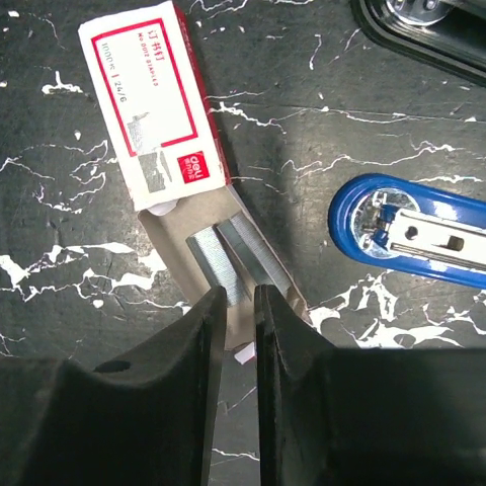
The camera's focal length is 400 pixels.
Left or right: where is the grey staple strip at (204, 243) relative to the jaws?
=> left
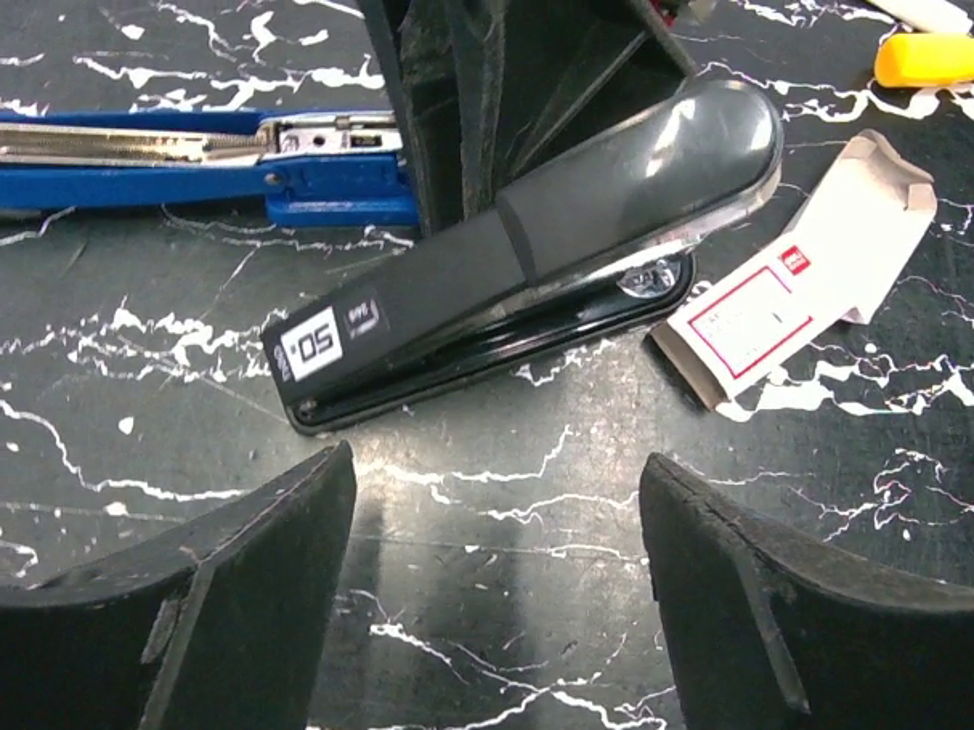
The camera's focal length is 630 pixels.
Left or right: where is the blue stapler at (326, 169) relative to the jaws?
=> left
